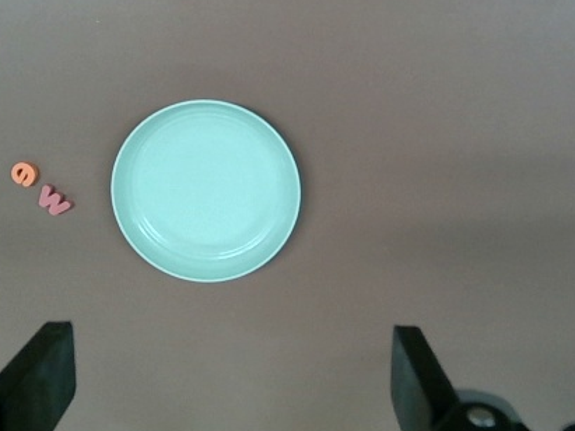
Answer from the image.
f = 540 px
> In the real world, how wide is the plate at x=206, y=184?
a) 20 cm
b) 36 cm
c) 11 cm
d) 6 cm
a
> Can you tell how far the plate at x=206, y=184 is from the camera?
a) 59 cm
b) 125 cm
a
